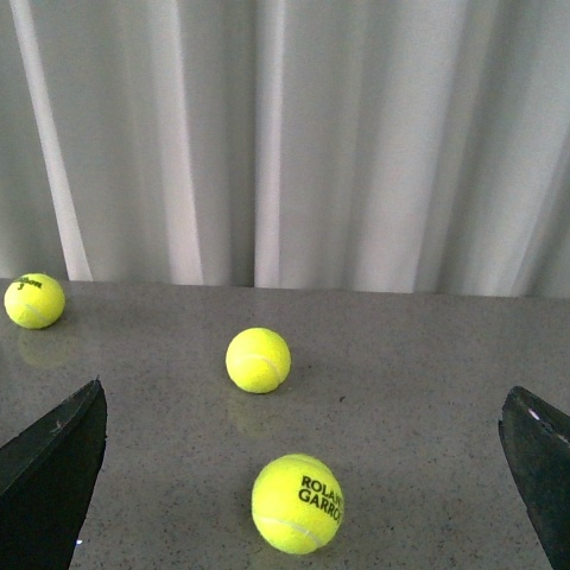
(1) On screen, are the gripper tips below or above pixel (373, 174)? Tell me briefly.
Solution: The gripper tips appear below pixel (373, 174) in the shot.
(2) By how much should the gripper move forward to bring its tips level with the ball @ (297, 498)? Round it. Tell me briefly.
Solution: Around 14 cm forward.
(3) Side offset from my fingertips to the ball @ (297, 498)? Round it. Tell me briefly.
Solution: 2 cm to the right, approximately.
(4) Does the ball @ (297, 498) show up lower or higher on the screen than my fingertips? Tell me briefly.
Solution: In the image, the ball @ (297, 498) appears lower than the fingertips.
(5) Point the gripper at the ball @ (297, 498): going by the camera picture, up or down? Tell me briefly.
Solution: Down from the camera's view.
